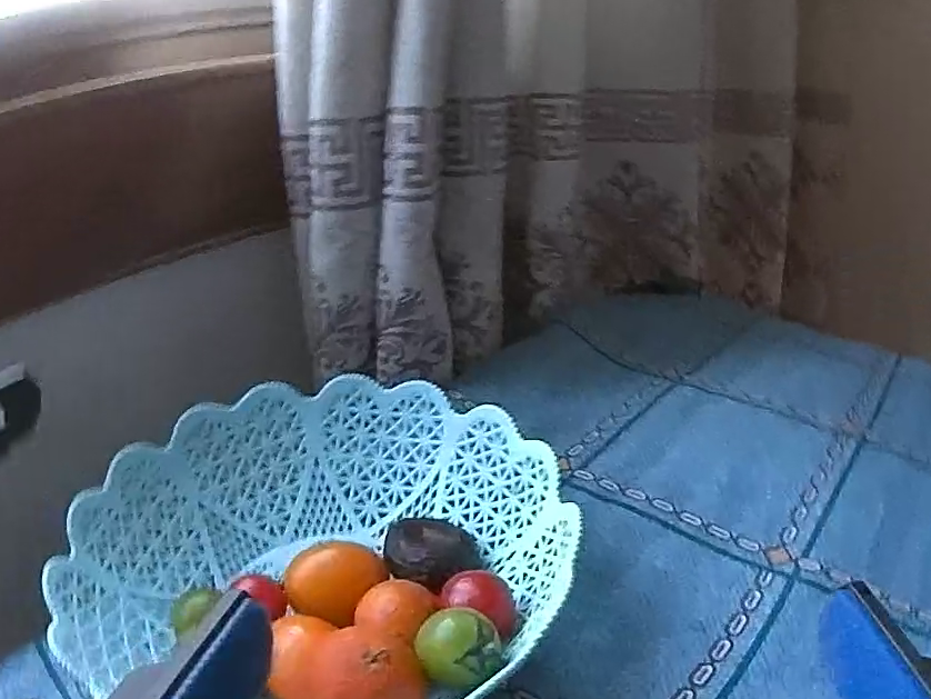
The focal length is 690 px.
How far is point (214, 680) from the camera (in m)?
0.082
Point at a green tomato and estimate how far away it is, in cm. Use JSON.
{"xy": [461, 649], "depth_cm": 20.6}
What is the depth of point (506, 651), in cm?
22.3
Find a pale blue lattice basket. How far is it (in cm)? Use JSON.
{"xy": [258, 479], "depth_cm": 31.8}
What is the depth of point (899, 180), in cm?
96.7
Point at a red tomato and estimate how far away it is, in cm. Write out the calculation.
Pixel: (468, 589)
Opposite edges: (448, 579), (516, 616)
Size in pixels = sqrt((516 - 448)^2 + (616 - 579)^2) = 77 px
Actual size: about 2.8 cm
Distance = focal length * actual size / size in pixels = 690 * 2.8 / 77 = 25.1 cm
